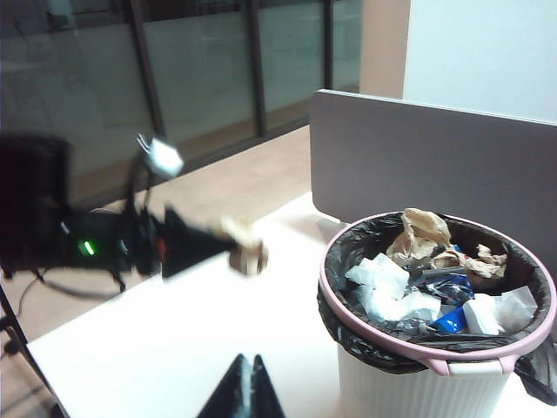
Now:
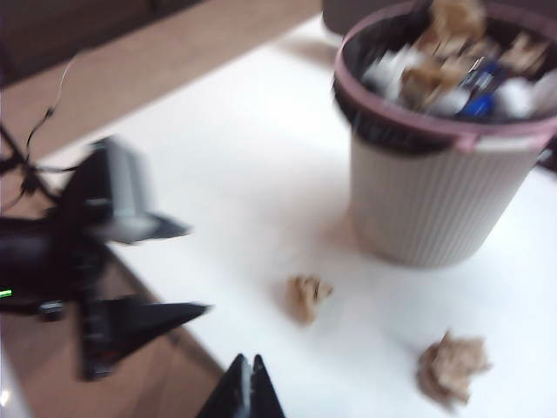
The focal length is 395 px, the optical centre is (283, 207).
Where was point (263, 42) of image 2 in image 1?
[261, 200]
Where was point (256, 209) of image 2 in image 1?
hidden
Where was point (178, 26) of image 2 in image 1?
[185, 186]
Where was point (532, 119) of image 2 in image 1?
[497, 341]
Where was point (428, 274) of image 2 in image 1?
out of view
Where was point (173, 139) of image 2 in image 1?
[169, 316]
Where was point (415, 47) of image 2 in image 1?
[388, 256]
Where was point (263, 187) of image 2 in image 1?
hidden
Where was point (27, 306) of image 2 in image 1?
moved
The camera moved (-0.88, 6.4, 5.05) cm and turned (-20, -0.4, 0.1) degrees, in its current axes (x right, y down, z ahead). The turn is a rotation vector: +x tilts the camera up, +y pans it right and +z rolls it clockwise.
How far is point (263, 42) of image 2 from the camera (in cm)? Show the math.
Match in image 1: (261, 200)
Lens distortion: small
Without the rotation = (261, 200) rotated by (20, 0.4, -0.1) degrees = (262, 55)
Shift in y = 55 − 42 = 13 px
Pixels from centre = 55 − 207 = -152 px
Depth = (focal length × move down − pixels from centre × move ahead) / shift = (395 × 6.4 − (-152) × 5.05) / 13 = (2528 − (-767.6)) / 13 = 3295.6 / 13 = 253.5 cm
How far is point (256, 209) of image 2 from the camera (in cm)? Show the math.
Match in image 1: hidden, so can't triangulate
Estimated depth ≈ 62.5 cm
